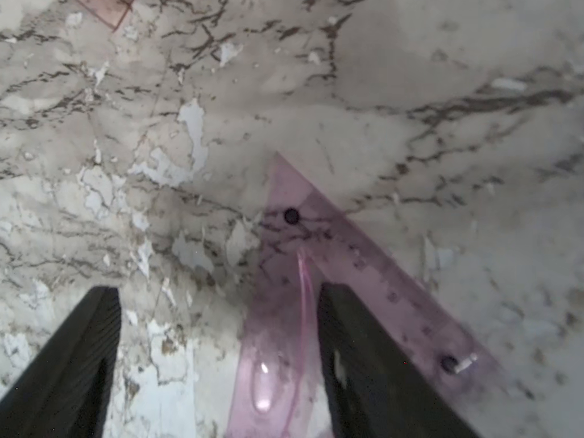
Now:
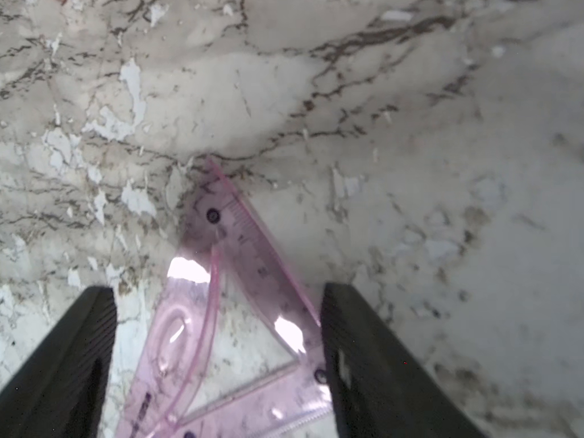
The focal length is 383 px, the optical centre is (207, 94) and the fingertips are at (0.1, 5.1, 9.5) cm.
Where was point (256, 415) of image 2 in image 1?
out of view
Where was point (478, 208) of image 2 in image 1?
[583, 291]
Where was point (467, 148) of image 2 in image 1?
[576, 228]
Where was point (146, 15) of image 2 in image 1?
[215, 53]
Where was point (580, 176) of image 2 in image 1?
out of view
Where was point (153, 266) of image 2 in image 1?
[206, 325]
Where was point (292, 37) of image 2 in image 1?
[387, 94]
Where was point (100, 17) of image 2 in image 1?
[158, 49]
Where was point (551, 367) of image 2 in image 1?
out of view
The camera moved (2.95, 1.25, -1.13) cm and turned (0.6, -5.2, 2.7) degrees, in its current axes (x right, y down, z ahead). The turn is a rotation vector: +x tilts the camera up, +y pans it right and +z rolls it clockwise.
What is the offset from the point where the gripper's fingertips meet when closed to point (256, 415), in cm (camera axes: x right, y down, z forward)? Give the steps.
In image 1: out of view, so can't triangulate
Estimated depth ≈ 11.0 cm
Right of the camera ≈ 1.4 cm
Down from the camera ≈ 8.6 cm
Offset = (right, down, depth) − fingertips = (1.4, 8.6, 11.0) − (0.1, 5.1, 9.5) = (1.3, 3.5, 1.5) cm
Between the fingers? no
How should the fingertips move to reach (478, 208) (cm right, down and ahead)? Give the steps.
In image 1: (583, 291)
Lens distortion: small
Corrected for the turn = (583, 291) rotated by (-0.6, 5.2, -2.7) degrees = (671, 296)
Shift in x = 671 − 478 = 193 px
Pixels from centre = 671 − 207 = 464 px
Depth = (focal length × move right − pixels from centre × move ahead) / shift = (383 × 2.95 − 464 × (-1.13)) / 193 = (1129.85 − (-524.32)) / 193 = 1654.17 / 193 = 8.6 cm
Right of the camera ≈ 6.1 cm
Down from the camera ≈ 2.4 cm
Offset = (right, down, depth) − fingertips = (6.1, 2.4, 8.6) − (0.1, 5.1, 9.5) = (6.0, -2.7, -0.9) cm
Between the fingers? no
